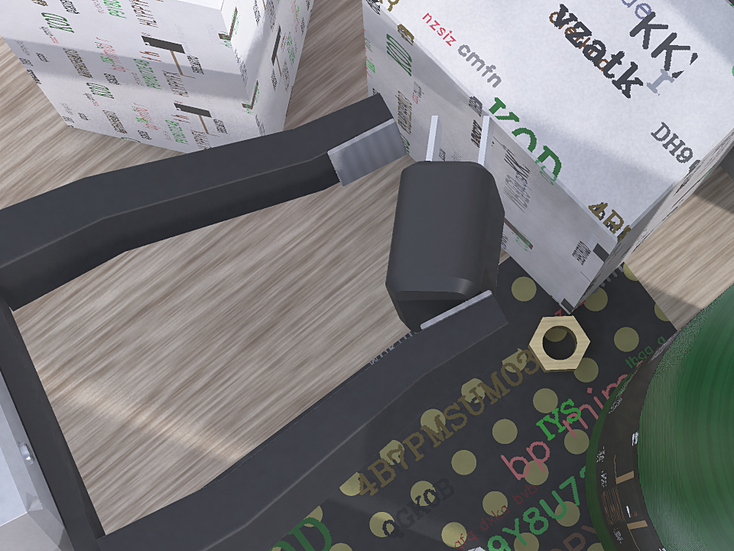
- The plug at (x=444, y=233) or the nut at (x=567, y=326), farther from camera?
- the nut
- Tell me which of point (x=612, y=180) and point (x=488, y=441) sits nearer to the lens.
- point (x=612, y=180)
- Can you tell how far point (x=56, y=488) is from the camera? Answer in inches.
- 20.7 in
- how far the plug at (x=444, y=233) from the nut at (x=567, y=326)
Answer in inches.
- 6.9 in
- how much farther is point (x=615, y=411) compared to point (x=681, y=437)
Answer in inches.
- 6.3 in
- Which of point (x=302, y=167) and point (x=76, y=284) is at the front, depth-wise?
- point (x=302, y=167)
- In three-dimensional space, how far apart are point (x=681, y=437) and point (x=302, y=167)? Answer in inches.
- 5.2 in
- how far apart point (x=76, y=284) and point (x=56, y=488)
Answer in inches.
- 7.5 in
